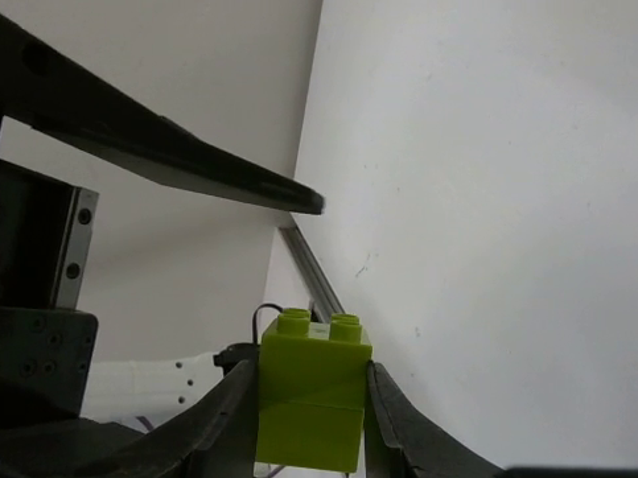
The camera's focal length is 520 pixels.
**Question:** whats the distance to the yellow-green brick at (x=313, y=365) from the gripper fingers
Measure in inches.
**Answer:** 0.1

